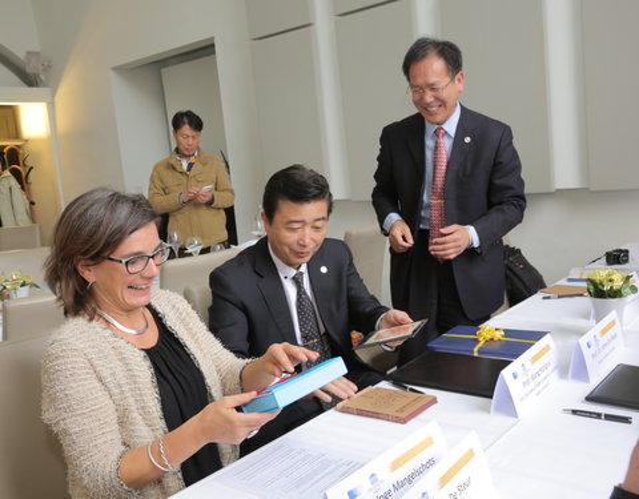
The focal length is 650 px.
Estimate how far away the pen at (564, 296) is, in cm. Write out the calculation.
Edges: (542, 297), (586, 295)
Actual size across the line of sight ~ 15.8 cm
Apparent size = sqrt((586 - 542)**2 + (297 - 295)**2) = 44 px
Distance from the camera = focal length * actual size / apparent size = 650 * 15.8 / 44 = 233.4 cm
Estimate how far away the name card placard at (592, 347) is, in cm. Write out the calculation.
Edges: (568, 378), (622, 330)
Actual size across the line of sight ~ 17.2 cm
Apparent size = sqrt((622 - 568)**2 + (378 - 330)**2) = 72 px
Distance from the camera = focal length * actual size / apparent size = 650 * 17.2 / 72 = 155.3 cm
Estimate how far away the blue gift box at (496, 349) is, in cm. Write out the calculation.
Edges: (428, 347), (547, 332)
Actual size across the line of sight ~ 32.9 cm
Apparent size = sqrt((547 - 428)**2 + (347 - 332)**2) = 120 px
Distance from the camera = focal length * actual size / apparent size = 650 * 32.9 / 120 = 178.2 cm
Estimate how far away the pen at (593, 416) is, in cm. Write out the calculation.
Edges: (562, 410), (632, 421)
Actual size across the line of sight ~ 14.1 cm
Apparent size = sqrt((632 - 562)**2 + (421 - 410)**2) = 71 px
Distance from the camera = focal length * actual size / apparent size = 650 * 14.1 / 71 = 129.1 cm
